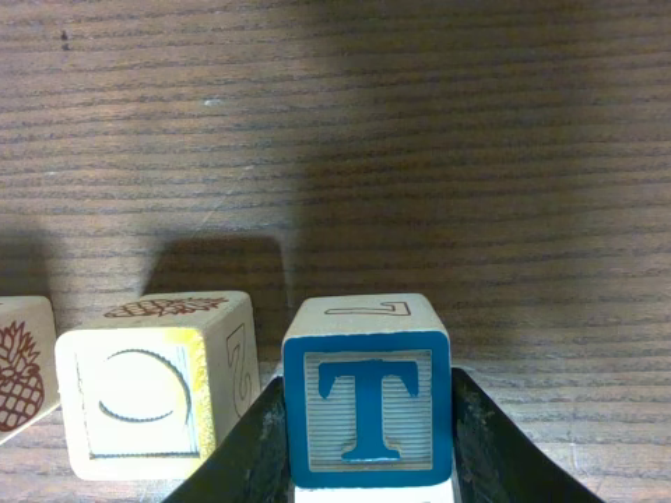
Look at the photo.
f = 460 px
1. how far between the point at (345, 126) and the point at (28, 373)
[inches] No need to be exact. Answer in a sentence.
A string stretched from the point at (345, 126) to the point at (28, 373) would measure 4 inches.
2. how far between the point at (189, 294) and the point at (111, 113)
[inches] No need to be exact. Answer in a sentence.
A string stretched from the point at (189, 294) to the point at (111, 113) would measure 2 inches.
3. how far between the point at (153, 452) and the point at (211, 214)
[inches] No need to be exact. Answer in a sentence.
A string stretched from the point at (153, 452) to the point at (211, 214) would measure 2 inches.
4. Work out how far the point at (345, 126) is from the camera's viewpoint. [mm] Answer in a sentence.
The camera is separated from the point at (345, 126) by 105 millimetres.
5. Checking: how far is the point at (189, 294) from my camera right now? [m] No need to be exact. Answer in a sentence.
The point at (189, 294) sits 0.11 metres from the camera.
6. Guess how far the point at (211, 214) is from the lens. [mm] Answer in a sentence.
The distance from the camera to the point at (211, 214) is 111 millimetres.
